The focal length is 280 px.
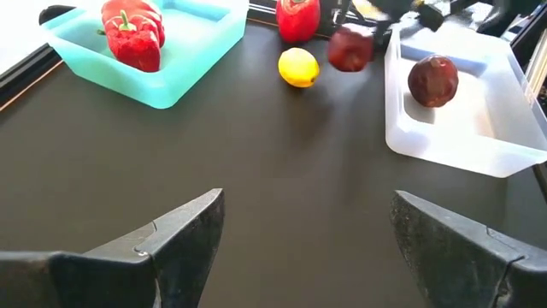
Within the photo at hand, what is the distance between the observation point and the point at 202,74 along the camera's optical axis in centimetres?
41.9

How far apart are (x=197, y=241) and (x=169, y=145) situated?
0.271m

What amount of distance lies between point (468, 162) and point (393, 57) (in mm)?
187

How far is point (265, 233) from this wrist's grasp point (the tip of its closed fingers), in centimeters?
18.7

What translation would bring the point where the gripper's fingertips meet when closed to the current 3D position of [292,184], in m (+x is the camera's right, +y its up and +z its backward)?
(0.009, -0.013, -0.216)

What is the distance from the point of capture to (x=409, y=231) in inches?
3.61

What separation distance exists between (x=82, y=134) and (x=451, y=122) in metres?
0.512

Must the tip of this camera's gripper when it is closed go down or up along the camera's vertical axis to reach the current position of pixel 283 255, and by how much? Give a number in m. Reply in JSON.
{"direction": "down", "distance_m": 0.079}

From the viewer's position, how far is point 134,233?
0.072 meters

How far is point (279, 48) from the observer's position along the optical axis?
492mm

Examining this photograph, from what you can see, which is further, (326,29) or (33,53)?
(326,29)

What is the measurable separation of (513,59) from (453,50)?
3.62 inches

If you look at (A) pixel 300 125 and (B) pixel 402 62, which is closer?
(A) pixel 300 125

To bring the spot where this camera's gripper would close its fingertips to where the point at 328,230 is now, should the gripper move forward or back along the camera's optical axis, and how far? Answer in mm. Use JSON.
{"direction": "forward", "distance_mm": 185}

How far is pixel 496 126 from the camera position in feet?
1.360

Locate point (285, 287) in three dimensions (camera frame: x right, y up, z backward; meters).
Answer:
(0.008, -0.121, -0.256)

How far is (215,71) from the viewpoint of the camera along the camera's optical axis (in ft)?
1.422

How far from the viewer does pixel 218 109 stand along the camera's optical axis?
1.259ft

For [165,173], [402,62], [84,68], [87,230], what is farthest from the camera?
[402,62]

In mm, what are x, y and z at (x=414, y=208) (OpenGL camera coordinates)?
(45, -17, -89)

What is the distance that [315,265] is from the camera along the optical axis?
271 millimetres

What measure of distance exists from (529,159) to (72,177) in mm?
521

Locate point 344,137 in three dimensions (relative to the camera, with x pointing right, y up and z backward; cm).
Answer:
(9.4, 2.6, -38.0)

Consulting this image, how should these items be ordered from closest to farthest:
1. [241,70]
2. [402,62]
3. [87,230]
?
[87,230], [241,70], [402,62]

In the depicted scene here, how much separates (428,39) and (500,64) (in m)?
0.119

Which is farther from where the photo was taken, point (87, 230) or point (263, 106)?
point (263, 106)

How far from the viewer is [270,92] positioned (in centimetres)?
41.8
